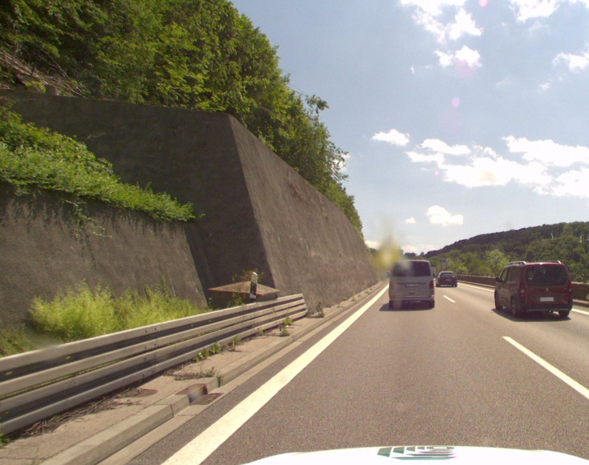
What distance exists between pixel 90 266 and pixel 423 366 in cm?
566

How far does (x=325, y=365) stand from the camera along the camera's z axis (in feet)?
25.3

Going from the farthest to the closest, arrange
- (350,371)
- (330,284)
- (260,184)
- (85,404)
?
1. (330,284)
2. (260,184)
3. (350,371)
4. (85,404)

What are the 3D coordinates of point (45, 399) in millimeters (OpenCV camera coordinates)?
(-2173, 1532, 4886)

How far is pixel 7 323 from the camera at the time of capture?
6.80 metres

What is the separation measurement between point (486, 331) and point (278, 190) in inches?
351

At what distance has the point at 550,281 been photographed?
12.7 meters

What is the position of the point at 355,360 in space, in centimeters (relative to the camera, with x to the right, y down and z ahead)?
(108, 216, 791)

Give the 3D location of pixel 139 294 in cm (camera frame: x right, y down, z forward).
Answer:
(-272, 116, 965)

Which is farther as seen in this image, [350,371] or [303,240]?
[303,240]

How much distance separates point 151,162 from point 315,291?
6989mm

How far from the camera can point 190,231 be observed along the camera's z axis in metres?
13.0

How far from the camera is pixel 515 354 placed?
762 cm

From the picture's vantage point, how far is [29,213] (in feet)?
26.2

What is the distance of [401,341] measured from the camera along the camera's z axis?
9715mm

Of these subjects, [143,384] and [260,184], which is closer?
[143,384]

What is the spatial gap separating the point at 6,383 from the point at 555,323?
1214cm

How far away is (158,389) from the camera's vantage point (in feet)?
20.2

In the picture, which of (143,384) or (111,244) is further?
(111,244)

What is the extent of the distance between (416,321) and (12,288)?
32.7 feet

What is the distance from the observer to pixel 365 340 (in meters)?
10.3

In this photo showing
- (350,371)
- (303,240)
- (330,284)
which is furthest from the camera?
(330,284)

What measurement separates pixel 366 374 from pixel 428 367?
3.34 ft
